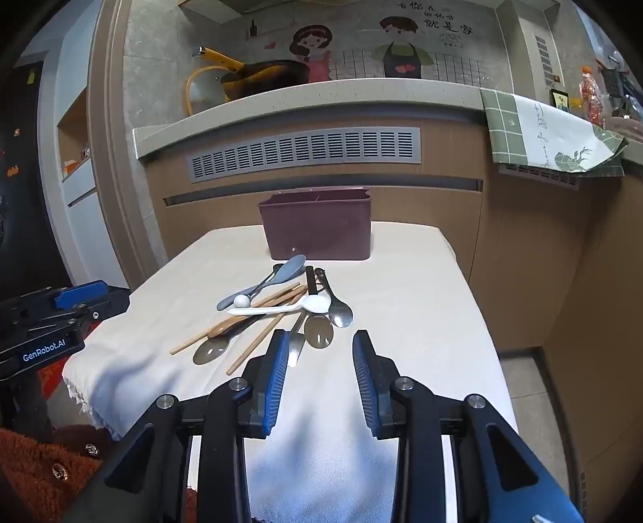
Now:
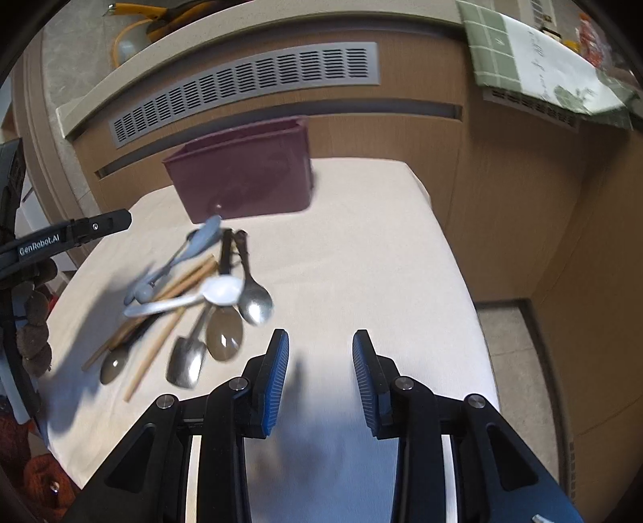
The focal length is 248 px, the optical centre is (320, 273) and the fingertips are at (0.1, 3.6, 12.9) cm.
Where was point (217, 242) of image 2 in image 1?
[301, 274]
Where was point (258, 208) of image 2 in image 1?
[332, 254]
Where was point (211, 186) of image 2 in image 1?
[295, 231]
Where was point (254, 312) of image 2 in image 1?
[340, 320]
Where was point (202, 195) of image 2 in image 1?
[286, 238]
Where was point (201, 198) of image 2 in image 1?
[285, 240]
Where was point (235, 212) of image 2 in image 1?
[313, 255]
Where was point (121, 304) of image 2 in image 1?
[214, 308]
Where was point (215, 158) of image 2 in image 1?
[305, 212]
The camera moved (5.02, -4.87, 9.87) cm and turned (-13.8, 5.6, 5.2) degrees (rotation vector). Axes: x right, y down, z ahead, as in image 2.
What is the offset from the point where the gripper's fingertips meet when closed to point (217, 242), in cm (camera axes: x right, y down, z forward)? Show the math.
In image 1: (301, 274)
Lens distortion: too large to triangulate
Depth ≈ 27.4 cm
Right of the camera ≈ -12.2 cm
Down from the camera ≈ -3.6 cm
Offset = (right, down, depth) − fingertips = (-12.2, -3.6, 27.4) − (0.1, 3.6, 12.9) = (-12.3, -7.2, 14.5) cm
Between the fingers? no
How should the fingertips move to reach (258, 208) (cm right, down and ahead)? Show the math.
In image 1: (332, 254)
Lens distortion: too large to triangulate
Depth ≈ 29.7 cm
Right of the camera ≈ -7.8 cm
Down from the camera ≈ -8.1 cm
Offset = (right, down, depth) − fingertips = (-7.8, -8.1, 29.7) − (0.1, 3.6, 12.9) = (-7.9, -11.7, 16.8) cm
Between the fingers? no
